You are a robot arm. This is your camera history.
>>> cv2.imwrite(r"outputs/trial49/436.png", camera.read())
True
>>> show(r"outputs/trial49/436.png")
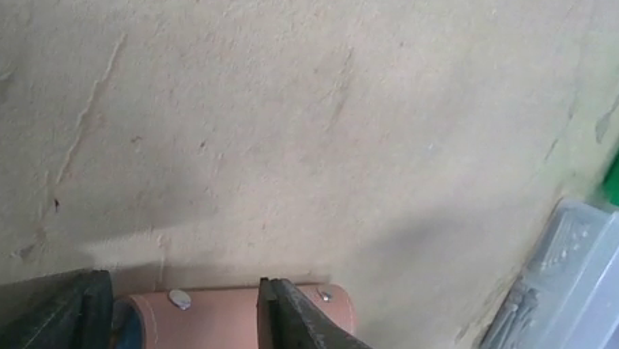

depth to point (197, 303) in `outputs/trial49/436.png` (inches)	6
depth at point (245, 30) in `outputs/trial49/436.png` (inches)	6
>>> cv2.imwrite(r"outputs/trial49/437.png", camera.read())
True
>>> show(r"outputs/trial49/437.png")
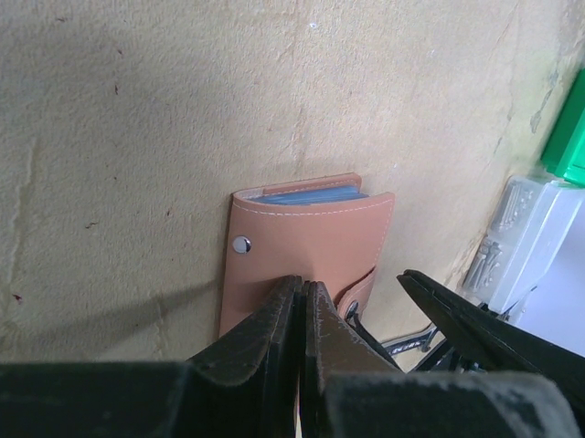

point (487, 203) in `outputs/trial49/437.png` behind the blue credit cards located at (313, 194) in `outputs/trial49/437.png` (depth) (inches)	7
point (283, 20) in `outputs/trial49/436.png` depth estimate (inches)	6
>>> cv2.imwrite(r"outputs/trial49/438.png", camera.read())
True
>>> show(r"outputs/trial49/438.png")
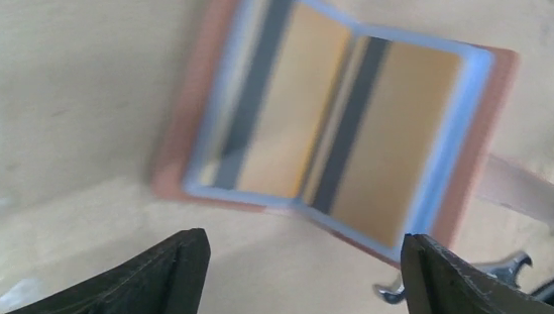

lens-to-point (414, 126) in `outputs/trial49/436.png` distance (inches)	9
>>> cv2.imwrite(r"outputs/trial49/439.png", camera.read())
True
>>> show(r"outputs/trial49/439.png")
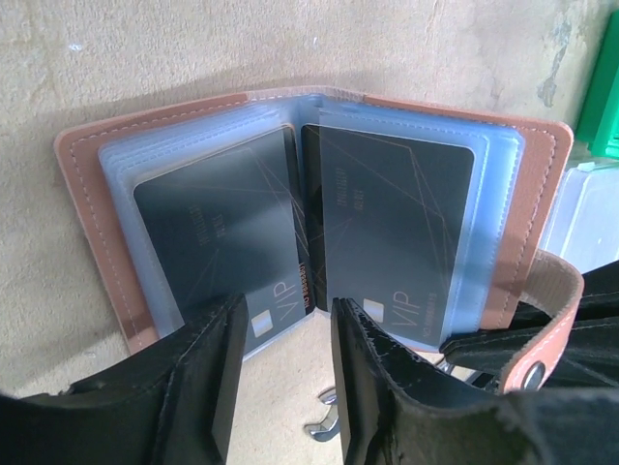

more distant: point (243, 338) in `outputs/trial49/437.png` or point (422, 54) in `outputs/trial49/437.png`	point (422, 54) in `outputs/trial49/437.png`
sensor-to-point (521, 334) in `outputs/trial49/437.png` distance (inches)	6
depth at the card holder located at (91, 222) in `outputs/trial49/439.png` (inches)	5
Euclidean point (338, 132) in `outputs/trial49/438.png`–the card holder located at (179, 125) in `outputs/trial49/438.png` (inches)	3
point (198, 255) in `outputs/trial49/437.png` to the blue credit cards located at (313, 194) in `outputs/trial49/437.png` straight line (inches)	2
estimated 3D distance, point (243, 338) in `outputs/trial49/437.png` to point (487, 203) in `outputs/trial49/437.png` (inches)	13
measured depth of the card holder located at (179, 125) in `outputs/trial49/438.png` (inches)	7
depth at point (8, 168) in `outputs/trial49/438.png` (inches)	7
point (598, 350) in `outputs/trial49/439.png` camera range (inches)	5
